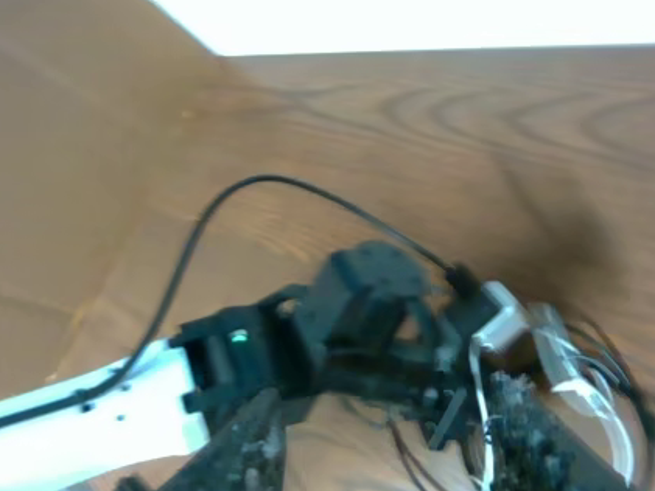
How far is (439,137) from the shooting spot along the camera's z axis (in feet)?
2.131

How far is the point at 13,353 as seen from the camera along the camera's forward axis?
38.57 inches

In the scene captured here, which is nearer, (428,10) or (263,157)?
(428,10)

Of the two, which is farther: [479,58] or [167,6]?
[167,6]

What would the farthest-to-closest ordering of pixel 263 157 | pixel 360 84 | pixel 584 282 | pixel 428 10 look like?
pixel 263 157 > pixel 360 84 > pixel 428 10 > pixel 584 282

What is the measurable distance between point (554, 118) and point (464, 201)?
0.453 feet

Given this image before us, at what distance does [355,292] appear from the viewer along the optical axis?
315mm

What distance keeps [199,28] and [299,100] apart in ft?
1.028

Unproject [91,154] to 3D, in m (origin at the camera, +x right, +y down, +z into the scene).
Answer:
(-0.438, -0.170, 0.989)

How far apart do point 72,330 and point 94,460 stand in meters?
0.831

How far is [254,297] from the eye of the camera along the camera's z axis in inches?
29.67

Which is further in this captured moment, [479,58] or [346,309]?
[479,58]

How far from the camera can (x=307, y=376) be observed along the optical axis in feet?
1.120

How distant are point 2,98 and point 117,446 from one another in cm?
79.6

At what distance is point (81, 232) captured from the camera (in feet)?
3.316

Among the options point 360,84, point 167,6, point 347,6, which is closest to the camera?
point 347,6

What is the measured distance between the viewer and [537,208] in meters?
0.529

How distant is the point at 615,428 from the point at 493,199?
10.60 inches

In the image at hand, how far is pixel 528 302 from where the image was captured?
499mm

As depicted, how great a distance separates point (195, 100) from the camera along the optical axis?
1.088 m

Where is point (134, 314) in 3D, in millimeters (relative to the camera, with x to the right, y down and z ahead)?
(-338, 123, 928)

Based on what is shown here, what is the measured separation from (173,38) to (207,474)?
1.109 meters

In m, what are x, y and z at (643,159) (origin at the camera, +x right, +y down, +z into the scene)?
(0.318, -0.087, 0.478)
